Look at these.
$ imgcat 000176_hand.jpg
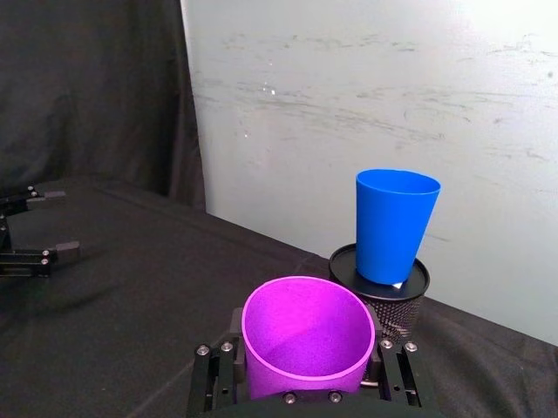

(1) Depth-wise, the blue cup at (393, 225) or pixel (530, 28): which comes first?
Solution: blue cup at (393, 225)
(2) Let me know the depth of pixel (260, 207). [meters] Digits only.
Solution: 0.939
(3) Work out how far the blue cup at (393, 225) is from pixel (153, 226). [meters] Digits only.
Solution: 0.426
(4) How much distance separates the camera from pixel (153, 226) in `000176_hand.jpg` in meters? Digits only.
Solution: 0.564
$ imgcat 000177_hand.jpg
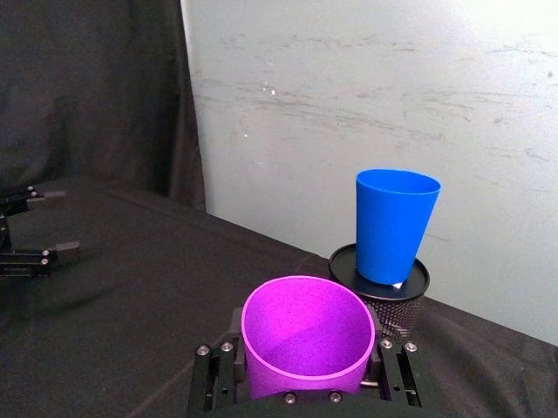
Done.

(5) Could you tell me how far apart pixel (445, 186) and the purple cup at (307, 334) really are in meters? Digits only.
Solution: 0.548
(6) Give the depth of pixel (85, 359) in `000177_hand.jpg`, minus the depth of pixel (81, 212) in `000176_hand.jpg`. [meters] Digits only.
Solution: -0.286
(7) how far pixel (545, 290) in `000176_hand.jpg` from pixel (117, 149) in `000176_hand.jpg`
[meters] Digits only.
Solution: 0.911
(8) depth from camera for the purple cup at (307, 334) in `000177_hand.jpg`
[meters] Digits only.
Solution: 0.168
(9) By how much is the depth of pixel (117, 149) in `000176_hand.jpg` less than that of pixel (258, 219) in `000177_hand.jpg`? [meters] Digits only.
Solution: 0.146
